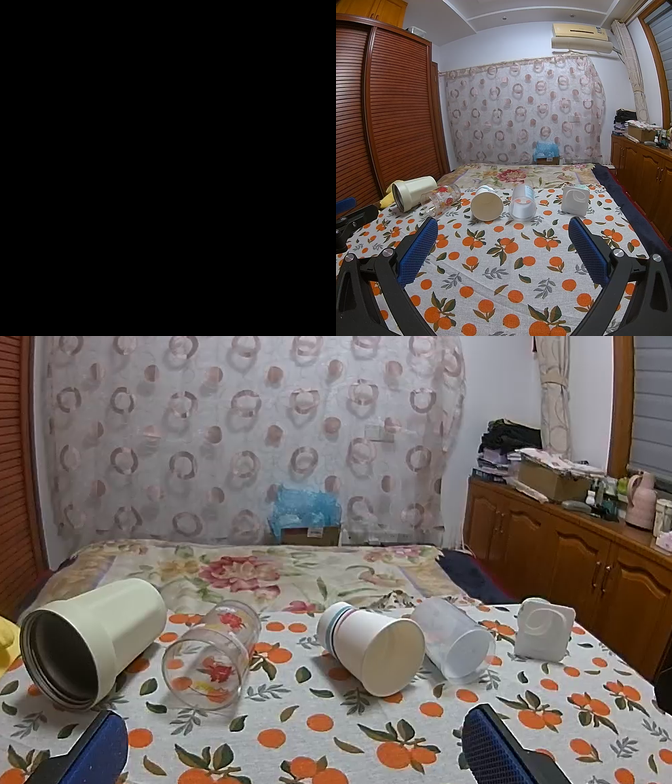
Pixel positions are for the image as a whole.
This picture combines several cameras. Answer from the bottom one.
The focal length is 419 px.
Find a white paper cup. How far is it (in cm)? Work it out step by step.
Position in the image: (371, 648)
Endpoints: (345, 668), (397, 618)
Size in the image = √((397 - 345)² + (668 - 618)²) = 72 px
Physical size ≈ 5.9 cm
Distance from the camera = focal length × physical size / size in the image = 419 × 5.9 / 72 = 34.3 cm
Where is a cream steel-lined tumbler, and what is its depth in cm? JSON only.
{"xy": [92, 639], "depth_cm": 28.4}
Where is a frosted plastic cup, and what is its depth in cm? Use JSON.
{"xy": [453, 639], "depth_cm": 35.3}
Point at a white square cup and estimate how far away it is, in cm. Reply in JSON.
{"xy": [544, 629], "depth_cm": 39.3}
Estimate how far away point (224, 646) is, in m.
0.309
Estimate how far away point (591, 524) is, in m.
1.331
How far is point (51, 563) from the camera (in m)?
2.142
